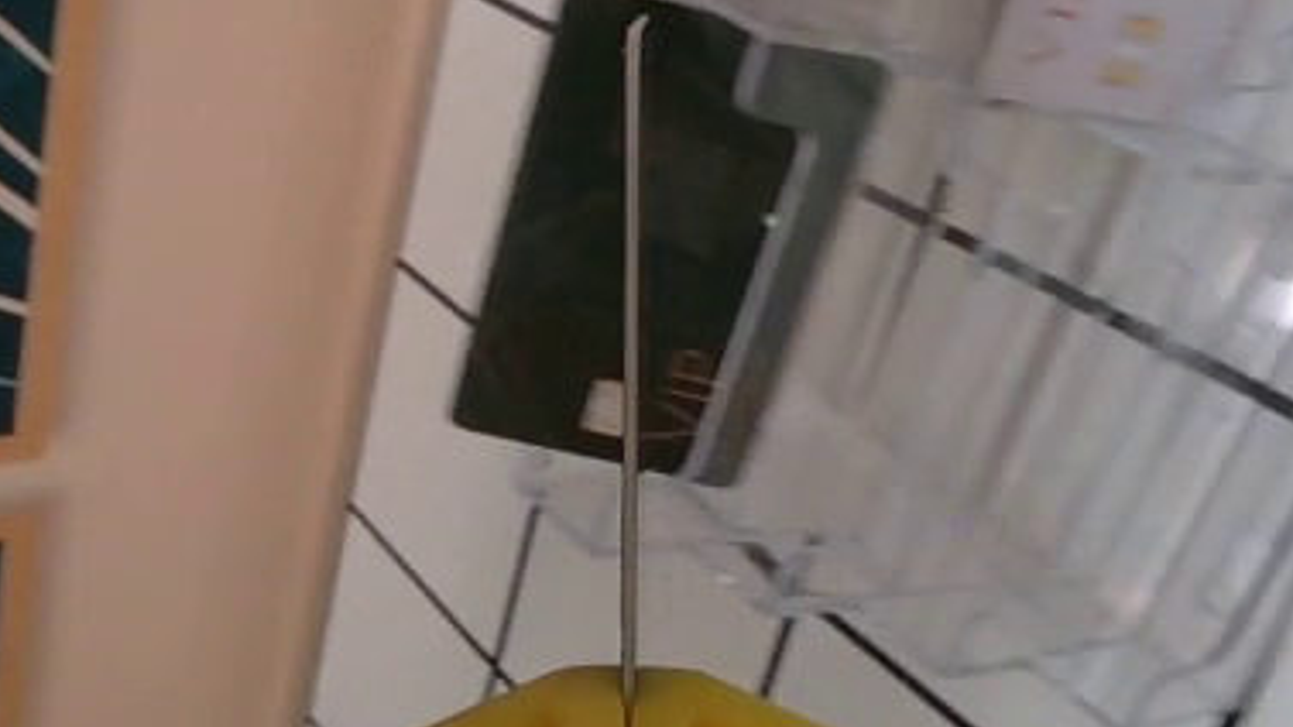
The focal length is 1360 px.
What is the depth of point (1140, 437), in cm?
26.3
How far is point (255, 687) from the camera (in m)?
0.56
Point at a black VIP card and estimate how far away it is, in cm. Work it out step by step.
Position in the image: (543, 361)
Opposite edges: (512, 199), (802, 280)
Size in the image = sqrt((802 - 512)**2 + (280 - 199)**2) = 301 px
Physical size ~ 5.2 cm
Depth = focal length * physical size / size in the image = 1360 * 5.2 / 301 = 23.5 cm
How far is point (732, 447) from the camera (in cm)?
25.0
